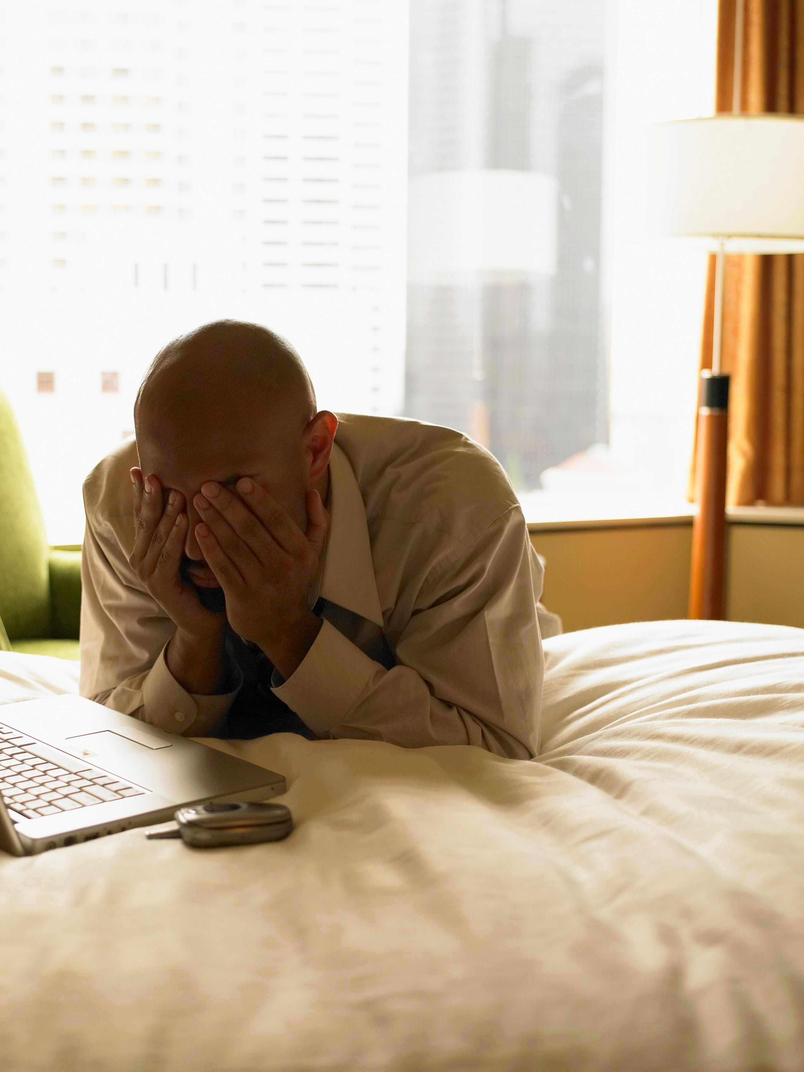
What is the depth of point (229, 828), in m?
0.946
